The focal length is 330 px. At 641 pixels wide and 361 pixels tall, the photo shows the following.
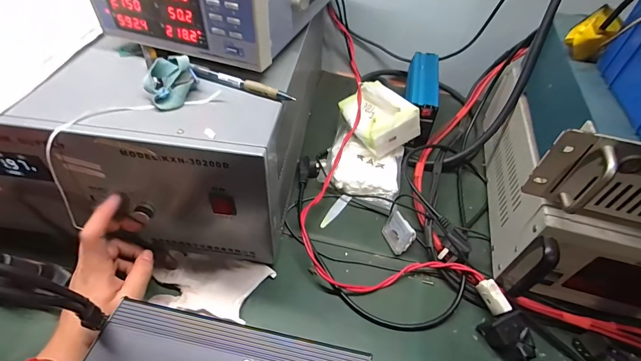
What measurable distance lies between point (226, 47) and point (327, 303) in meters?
0.327

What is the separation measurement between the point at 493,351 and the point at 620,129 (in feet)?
0.900

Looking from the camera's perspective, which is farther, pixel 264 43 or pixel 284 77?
pixel 284 77

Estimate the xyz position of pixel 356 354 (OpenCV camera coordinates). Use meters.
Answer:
(0.033, 0.158, 0.297)

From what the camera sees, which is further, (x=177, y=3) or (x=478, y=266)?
(x=478, y=266)

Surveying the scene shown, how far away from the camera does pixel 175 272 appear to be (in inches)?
16.76

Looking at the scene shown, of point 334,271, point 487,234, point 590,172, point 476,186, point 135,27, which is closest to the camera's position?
point 590,172

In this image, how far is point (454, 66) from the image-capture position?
2.550ft

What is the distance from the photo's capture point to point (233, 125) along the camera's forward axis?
34.1 centimetres

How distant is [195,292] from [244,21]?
320 millimetres

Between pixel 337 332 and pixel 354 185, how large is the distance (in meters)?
0.225

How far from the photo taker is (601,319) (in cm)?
42.0

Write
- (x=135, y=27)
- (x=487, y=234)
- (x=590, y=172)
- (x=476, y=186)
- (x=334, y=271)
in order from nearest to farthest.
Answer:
1. (x=590, y=172)
2. (x=135, y=27)
3. (x=334, y=271)
4. (x=487, y=234)
5. (x=476, y=186)

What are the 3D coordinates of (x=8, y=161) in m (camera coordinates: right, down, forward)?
(-0.333, -0.021, 0.348)

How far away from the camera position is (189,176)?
445 mm

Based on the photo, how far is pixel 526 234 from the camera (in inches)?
15.05

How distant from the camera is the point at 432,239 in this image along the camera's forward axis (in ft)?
1.510

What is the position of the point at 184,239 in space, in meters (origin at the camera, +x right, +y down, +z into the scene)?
(-0.186, 0.080, 0.446)

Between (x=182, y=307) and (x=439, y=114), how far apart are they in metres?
0.696

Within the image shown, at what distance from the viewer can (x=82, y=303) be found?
0.919 feet

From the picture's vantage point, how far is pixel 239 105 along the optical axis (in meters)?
0.347

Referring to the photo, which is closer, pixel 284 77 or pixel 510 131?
pixel 284 77

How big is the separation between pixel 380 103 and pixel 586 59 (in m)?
0.277
